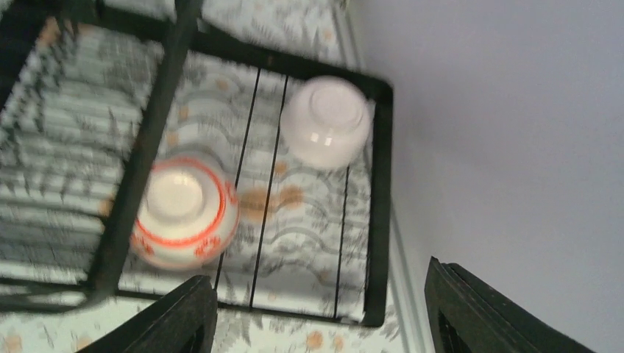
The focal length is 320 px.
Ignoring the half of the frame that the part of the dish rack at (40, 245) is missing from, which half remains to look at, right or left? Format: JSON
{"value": "left"}
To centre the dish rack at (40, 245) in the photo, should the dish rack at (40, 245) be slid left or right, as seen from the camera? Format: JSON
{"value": "right"}
